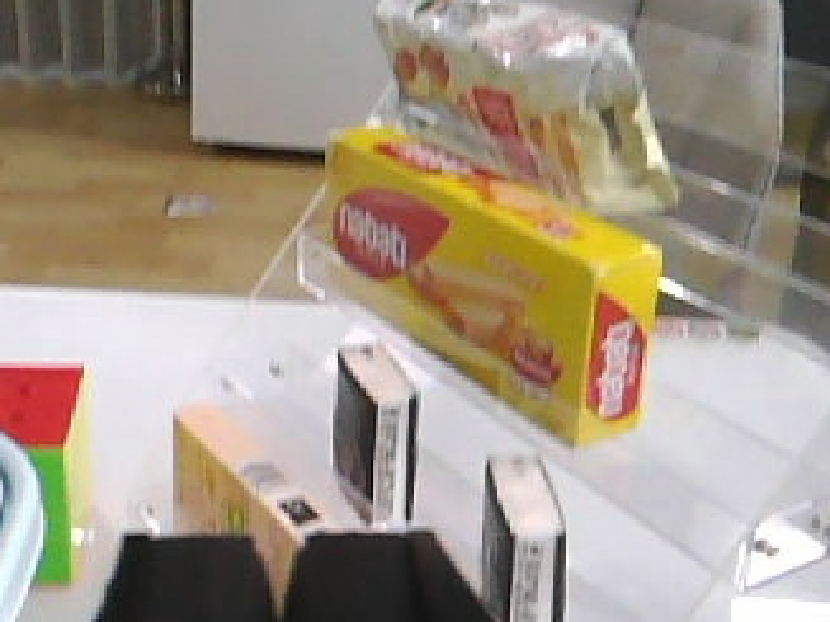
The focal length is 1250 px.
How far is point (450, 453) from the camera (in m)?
0.64
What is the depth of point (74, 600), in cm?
66.1
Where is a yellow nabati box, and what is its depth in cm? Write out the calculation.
Position in the image: (508, 280)
Opposite edges: (449, 360), (527, 186)
Apparent size = sqrt((527 - 449)**2 + (360 - 186)**2) = 191 px
Actual size ~ 9.0 cm
Distance = focal length * actual size / apparent size = 1250 * 9.0 / 191 = 58.9 cm
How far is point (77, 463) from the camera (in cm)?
67.2
